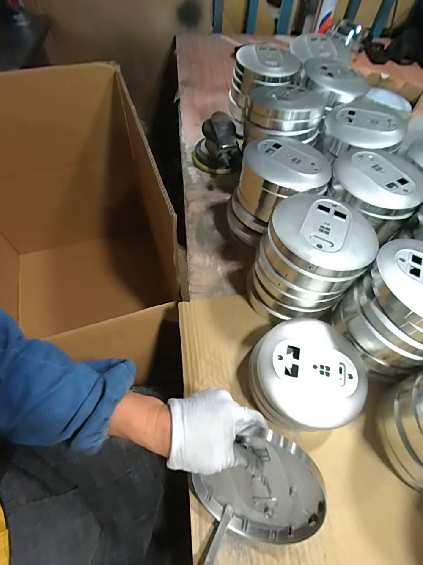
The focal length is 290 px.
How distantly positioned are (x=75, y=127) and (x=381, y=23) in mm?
1175

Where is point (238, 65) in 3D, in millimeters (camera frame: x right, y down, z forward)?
(57, -459, 620)

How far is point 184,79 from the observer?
853 millimetres

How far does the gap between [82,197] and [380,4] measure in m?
1.212

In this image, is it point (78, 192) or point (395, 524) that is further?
point (78, 192)

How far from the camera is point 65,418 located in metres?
0.284

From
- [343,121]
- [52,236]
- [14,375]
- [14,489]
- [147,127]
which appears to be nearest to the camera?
[14,375]

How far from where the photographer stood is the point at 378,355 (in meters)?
0.384

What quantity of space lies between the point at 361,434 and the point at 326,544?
0.129 m

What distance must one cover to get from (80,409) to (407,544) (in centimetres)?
38.7

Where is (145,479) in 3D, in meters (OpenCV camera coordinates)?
(-0.090, 0.269, 0.401)

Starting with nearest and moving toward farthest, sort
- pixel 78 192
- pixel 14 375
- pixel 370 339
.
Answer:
pixel 14 375 → pixel 370 339 → pixel 78 192

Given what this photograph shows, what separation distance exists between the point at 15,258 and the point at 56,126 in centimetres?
55.1

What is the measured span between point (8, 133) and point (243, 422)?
69.9 cm

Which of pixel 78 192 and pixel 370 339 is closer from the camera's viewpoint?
pixel 370 339

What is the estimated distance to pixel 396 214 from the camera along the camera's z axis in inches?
16.67

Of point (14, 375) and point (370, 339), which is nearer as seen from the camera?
point (14, 375)

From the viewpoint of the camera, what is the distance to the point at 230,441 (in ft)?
0.931

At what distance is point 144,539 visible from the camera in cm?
37.1

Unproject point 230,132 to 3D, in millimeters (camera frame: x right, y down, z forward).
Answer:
(38, -299, 585)

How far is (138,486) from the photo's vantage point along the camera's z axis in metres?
0.394

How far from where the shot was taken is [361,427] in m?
0.388

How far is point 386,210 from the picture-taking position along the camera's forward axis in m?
0.423
